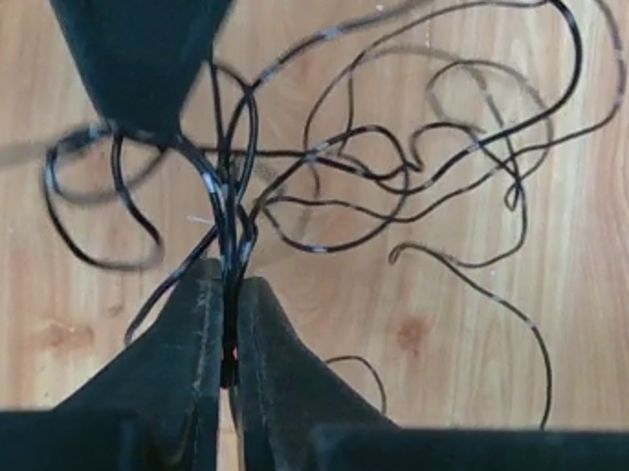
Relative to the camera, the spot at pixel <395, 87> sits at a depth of thirty-five centimetres.
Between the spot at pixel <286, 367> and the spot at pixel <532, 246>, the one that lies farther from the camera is the spot at pixel <532, 246>.
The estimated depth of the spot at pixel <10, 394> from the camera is forty centimetres.
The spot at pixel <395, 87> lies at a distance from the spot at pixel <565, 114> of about seven centimetres.
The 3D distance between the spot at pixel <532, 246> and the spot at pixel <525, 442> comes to thirty-two centimetres.
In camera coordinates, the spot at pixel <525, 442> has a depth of four centimetres.
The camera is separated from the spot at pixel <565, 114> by thirty-three centimetres.
